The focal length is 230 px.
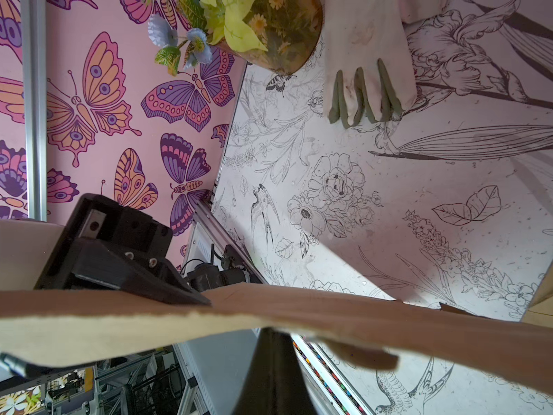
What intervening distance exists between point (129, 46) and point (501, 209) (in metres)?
0.684

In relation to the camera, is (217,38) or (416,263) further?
(217,38)

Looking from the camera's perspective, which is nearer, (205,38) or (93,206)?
(93,206)

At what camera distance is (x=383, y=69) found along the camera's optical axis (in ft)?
1.087

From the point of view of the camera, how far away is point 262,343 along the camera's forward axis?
82mm

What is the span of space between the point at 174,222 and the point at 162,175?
0.541ft

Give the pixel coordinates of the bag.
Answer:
[342, 320]

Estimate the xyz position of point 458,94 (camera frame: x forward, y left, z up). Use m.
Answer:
(0.286, -0.222, 0.129)

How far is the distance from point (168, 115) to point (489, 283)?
2.244 feet

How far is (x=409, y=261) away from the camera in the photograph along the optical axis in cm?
32.9

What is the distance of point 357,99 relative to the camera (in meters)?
0.365

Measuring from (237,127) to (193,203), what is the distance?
0.984 feet

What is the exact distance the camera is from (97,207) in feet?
0.520

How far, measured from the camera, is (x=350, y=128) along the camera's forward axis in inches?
15.21

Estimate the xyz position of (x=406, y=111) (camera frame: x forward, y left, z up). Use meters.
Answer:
(0.327, -0.182, 0.125)

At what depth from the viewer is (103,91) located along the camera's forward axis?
0.492 metres

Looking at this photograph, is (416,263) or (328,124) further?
(328,124)

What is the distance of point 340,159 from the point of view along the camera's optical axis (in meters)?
0.399
